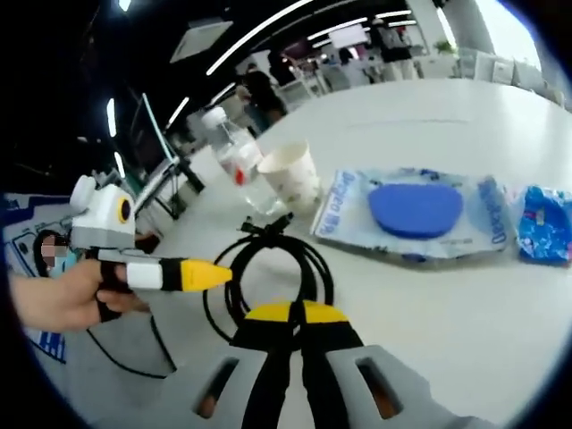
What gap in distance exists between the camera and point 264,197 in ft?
0.898

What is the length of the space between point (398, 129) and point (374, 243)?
0.281 m

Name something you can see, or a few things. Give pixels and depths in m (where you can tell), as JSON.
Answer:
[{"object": "cable", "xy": [267, 264]}, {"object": "large blue packet", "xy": [415, 213], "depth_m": 0.160}, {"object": "bottle", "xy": [234, 154], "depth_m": 0.226}, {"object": "small blue wrapper", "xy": [544, 223]}]

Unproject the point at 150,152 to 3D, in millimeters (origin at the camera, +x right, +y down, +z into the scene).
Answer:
(-487, -222, 473)

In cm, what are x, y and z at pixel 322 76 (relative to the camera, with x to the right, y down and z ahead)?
(48.5, -252.4, 266.1)

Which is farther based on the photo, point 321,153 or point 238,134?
point 321,153

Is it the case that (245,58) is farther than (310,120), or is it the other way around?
(245,58)

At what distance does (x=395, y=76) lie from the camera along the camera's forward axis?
68.05 inches

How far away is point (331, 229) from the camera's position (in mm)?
204

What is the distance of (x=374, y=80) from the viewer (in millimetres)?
2160

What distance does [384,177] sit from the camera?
0.217 metres

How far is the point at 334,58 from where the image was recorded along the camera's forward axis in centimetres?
212.7

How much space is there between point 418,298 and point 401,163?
0.196 meters

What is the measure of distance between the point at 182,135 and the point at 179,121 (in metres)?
0.414

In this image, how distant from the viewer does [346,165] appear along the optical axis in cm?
29.5

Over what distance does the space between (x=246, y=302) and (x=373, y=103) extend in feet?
2.035

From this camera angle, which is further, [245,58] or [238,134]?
[245,58]

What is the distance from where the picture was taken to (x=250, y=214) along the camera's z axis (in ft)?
1.053
